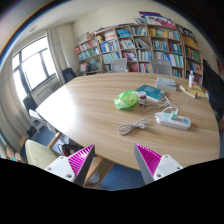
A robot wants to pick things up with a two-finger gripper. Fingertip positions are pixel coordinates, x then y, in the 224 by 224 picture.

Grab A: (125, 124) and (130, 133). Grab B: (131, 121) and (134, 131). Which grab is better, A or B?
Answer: A

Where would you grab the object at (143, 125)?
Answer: [[132, 122], [137, 131]]

